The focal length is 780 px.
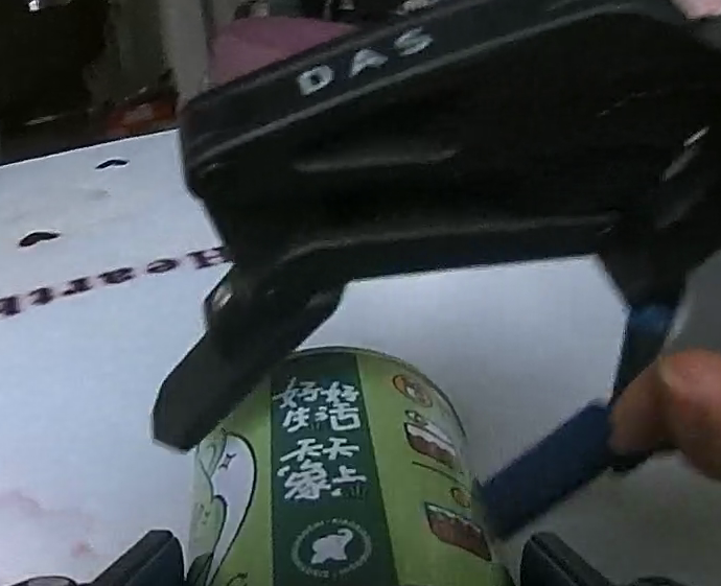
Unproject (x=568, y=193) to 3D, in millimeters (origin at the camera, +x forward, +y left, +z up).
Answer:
(128, -35, 17)

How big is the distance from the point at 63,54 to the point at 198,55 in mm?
1853

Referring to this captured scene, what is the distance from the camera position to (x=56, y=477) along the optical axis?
250 mm

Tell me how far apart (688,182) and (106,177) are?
52.4cm

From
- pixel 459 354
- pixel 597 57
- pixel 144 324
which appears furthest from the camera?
pixel 144 324

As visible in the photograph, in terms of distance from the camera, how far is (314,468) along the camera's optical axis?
5.06 inches

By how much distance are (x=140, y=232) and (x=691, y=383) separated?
1.298ft

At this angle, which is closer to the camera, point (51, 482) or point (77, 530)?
point (77, 530)

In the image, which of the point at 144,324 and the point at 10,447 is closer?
the point at 10,447

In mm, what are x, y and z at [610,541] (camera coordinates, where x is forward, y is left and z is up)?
(217, -75, -73)

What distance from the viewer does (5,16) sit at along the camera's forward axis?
381.6 cm

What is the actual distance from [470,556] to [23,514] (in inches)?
6.93

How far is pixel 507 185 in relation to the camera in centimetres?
12.6

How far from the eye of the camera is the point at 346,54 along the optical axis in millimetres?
114

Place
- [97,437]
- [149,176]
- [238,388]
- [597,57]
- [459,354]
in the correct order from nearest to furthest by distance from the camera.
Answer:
[597,57] < [238,388] < [97,437] < [459,354] < [149,176]

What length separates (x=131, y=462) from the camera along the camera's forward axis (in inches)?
10.18

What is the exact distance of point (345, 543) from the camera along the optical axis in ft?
0.370

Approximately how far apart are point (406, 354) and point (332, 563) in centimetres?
21.0

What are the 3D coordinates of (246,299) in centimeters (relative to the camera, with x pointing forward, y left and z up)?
(13.1, 1.9, -0.1)

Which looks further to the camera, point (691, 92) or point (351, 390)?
point (351, 390)

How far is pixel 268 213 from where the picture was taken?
0.405 ft

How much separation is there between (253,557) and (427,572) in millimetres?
27

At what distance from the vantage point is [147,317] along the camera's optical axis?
0.359m
